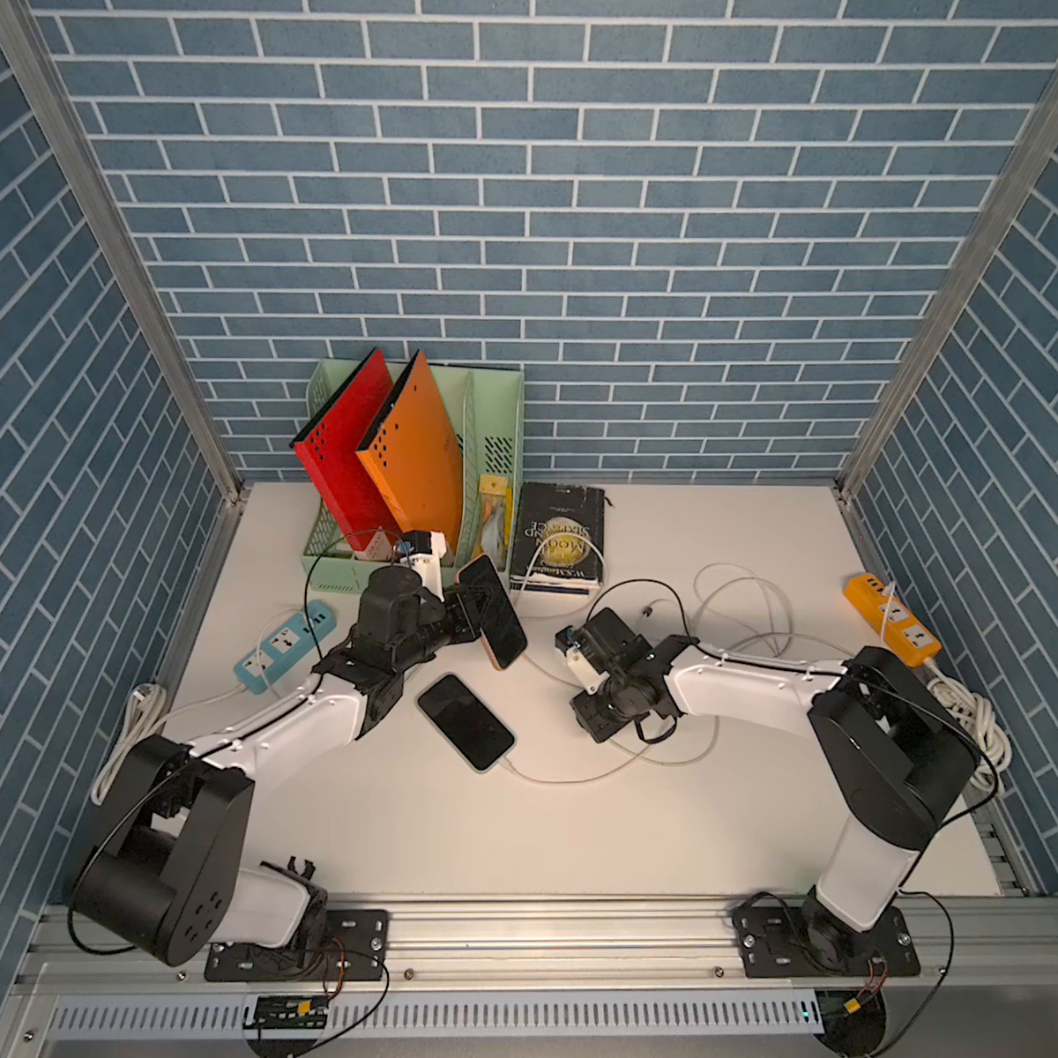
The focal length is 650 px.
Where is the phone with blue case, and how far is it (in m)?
(479, 737), 0.913 m
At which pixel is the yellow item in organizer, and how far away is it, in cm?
(495, 537), 109.6 cm
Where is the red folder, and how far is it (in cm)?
(329, 444), 88.7 cm
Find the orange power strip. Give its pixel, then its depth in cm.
(870, 596), 104.4 cm
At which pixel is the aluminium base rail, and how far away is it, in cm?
(550, 983), 73.7 cm
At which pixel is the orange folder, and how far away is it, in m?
(405, 447), 0.886 m
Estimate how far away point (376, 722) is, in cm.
66.8
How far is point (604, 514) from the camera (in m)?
1.168
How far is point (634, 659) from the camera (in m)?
0.745
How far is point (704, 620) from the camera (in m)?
1.038
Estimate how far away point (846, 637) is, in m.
1.023
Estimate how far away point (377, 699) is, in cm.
65.2
